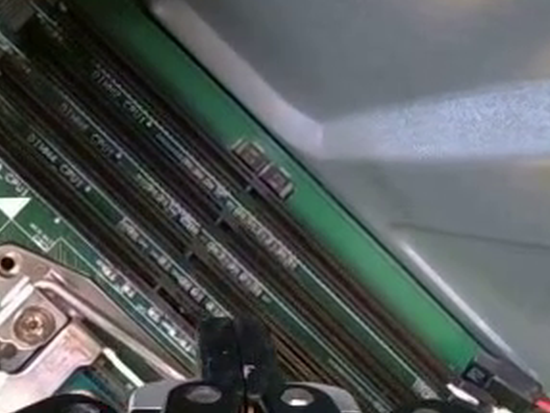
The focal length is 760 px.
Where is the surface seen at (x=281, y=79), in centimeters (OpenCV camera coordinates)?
(0.1, -2.8, 16.4)

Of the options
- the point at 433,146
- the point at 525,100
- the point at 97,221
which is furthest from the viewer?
the point at 97,221

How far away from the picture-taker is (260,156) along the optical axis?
178mm

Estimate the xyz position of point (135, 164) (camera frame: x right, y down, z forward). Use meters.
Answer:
(-0.031, -0.010, 0.168)

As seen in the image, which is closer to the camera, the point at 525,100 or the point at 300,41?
the point at 525,100

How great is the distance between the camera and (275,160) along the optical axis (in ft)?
0.589

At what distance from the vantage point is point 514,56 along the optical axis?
0.097m

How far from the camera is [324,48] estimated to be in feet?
0.443

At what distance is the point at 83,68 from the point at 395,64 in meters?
0.075

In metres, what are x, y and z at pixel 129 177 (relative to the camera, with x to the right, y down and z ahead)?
(-0.033, -0.006, 0.168)

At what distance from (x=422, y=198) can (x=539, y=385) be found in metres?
0.071

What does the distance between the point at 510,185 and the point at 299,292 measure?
75 millimetres

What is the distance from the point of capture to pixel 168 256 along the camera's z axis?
172mm

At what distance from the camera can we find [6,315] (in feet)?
0.526

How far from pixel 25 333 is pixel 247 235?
0.054 m

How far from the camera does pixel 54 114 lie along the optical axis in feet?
0.532

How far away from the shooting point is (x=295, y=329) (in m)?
0.181

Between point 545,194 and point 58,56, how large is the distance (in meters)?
0.104

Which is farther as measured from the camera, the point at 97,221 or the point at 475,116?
the point at 97,221

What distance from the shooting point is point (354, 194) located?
17.5cm

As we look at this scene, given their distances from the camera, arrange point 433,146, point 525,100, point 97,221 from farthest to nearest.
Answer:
point 97,221
point 433,146
point 525,100

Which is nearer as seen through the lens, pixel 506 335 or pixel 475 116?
pixel 475 116
